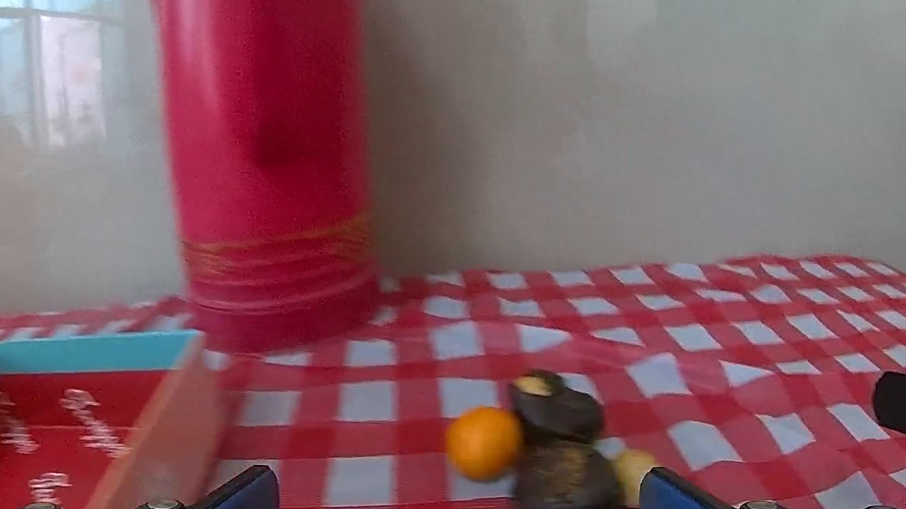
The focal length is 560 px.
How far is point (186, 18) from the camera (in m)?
0.262
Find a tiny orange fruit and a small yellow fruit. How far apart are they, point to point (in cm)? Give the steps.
Tiny orange fruit: at (483, 442), depth ≈ 22.8 cm
Small yellow fruit: at (633, 462), depth ≈ 21.1 cm
Difference across the image ≈ 5.9 cm
Depth difference = 22.8 − 21.1 = 1.7 cm
Total distance = √(difference across the image² + depth difference²) = √(5.9² + 1.7²) = 6.1 cm
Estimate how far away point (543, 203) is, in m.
0.482
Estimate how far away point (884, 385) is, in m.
0.139
